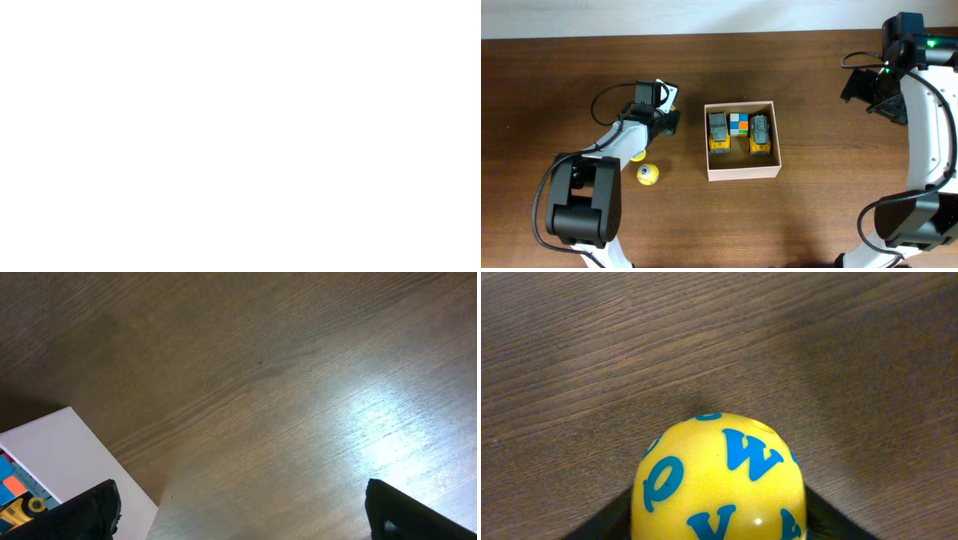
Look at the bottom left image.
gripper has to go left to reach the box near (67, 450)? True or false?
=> True.
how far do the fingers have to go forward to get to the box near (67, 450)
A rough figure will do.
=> Still 156 mm.
